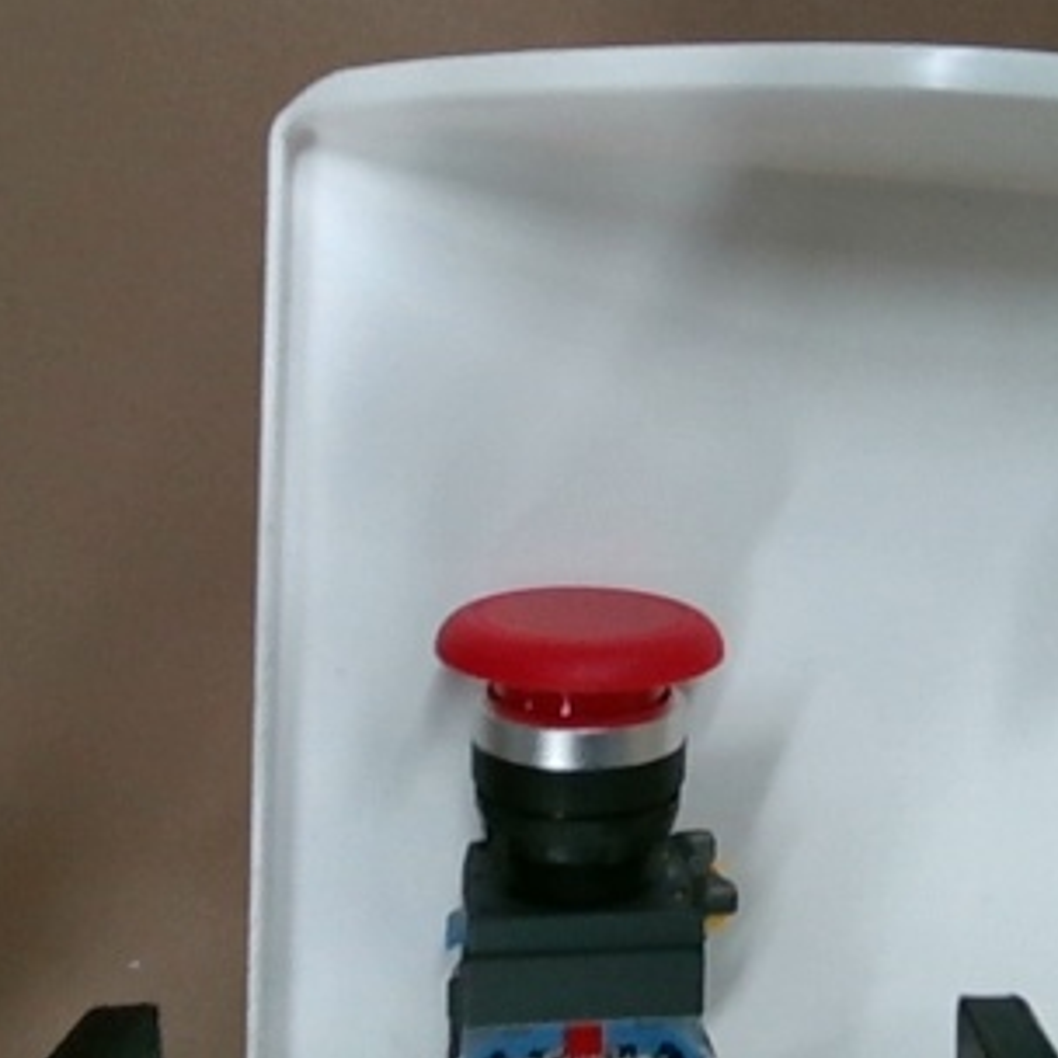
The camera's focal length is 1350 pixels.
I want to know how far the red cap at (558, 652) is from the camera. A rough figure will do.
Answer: It's roughly 19 cm from the lens.
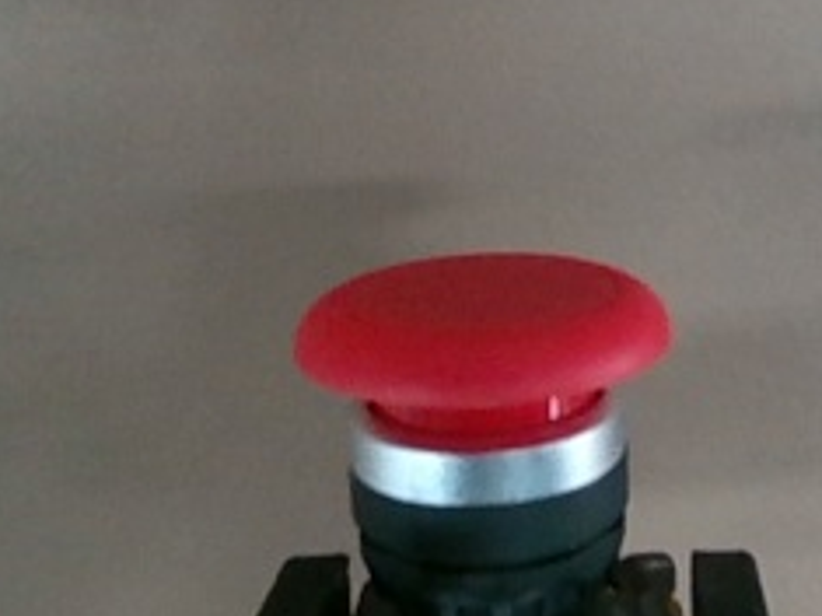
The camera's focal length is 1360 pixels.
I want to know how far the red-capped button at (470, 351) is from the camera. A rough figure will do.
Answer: It's roughly 13 cm from the lens.
